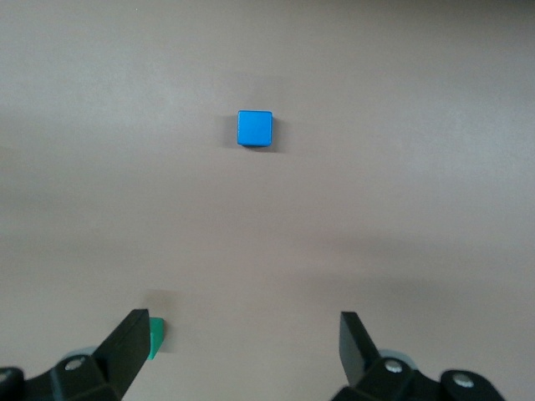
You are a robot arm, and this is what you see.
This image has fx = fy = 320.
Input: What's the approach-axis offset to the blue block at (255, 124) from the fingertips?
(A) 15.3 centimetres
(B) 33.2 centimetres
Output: B
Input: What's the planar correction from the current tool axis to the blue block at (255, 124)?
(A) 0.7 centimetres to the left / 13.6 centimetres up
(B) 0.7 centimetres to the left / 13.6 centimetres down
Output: A
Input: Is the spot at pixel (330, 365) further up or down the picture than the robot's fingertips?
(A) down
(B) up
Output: A
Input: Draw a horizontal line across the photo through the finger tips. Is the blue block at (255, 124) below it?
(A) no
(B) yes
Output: A
